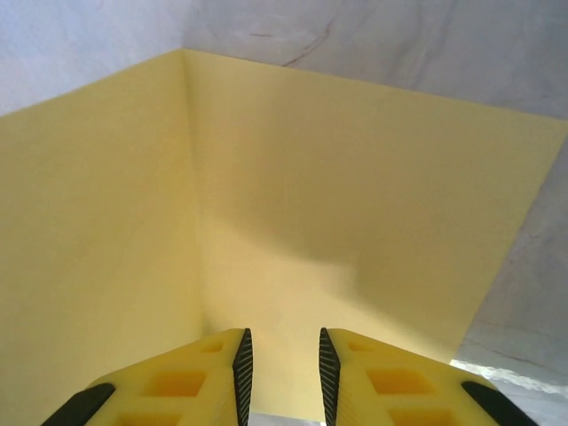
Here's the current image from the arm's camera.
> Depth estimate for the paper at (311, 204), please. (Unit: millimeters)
98
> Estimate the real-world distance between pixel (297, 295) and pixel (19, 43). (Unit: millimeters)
180
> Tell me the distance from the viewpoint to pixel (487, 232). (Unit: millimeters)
72
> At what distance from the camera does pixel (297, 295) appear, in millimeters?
119
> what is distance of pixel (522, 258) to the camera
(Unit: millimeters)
70
